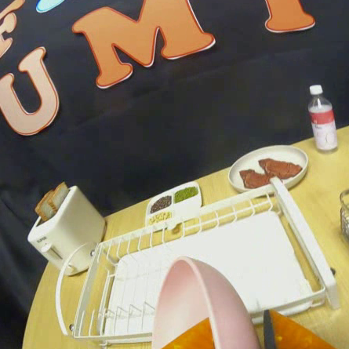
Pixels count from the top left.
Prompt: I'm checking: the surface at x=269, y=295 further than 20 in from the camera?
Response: No.

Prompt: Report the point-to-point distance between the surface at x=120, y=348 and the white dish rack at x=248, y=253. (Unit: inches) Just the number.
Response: 11.5

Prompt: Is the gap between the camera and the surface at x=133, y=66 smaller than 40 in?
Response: Yes.

